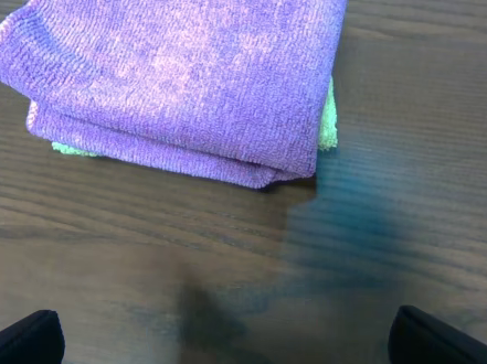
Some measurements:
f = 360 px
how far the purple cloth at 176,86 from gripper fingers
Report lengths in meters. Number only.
0.099
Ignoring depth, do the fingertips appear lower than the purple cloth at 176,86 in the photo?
yes
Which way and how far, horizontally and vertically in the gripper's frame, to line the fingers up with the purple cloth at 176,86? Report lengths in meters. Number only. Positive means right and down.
[-0.017, -0.049]
